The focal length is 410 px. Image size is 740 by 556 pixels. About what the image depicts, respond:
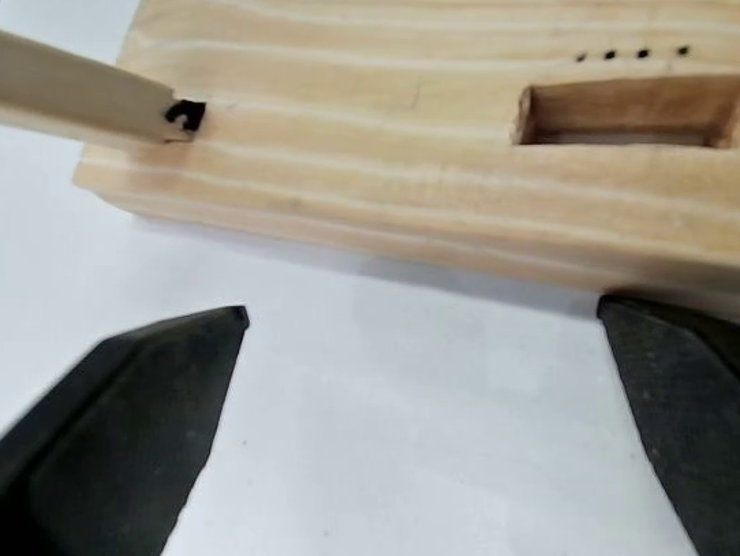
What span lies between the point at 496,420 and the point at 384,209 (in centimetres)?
5.8

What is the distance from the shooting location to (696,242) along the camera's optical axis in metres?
0.066

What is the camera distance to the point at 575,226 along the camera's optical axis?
74 millimetres

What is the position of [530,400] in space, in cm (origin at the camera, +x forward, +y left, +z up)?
(9.6, -3.9, -3.0)

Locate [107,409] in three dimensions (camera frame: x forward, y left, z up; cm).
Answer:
(5.9, 3.6, -1.8)

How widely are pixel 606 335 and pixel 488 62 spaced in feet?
0.215

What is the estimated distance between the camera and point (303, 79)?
11.4 centimetres

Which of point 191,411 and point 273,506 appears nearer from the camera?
point 191,411

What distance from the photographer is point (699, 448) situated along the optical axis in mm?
61

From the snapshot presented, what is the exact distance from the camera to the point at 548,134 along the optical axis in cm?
9.4

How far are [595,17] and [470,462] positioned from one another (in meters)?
0.102

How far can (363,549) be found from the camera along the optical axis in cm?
10.4

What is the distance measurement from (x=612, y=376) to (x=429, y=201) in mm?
57

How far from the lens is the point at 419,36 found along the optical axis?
101mm

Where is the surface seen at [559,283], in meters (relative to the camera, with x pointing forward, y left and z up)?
(0.097, -0.046, -0.001)

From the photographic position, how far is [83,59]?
0.107 m

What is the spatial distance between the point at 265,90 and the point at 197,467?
9.6 centimetres

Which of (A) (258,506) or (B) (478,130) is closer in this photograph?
(B) (478,130)

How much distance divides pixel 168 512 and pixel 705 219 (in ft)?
0.336

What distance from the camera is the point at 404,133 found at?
0.095m

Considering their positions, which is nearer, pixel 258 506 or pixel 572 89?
pixel 572 89
